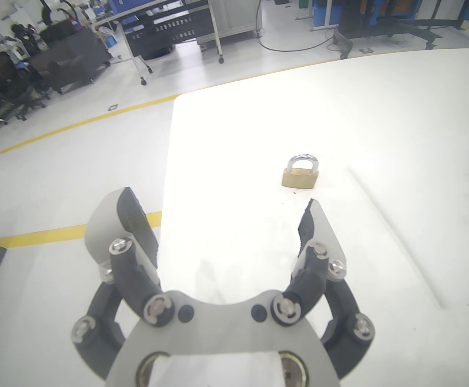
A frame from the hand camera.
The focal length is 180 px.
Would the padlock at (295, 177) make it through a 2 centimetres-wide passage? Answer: No
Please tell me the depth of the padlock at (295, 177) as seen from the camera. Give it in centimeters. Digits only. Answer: 24.1
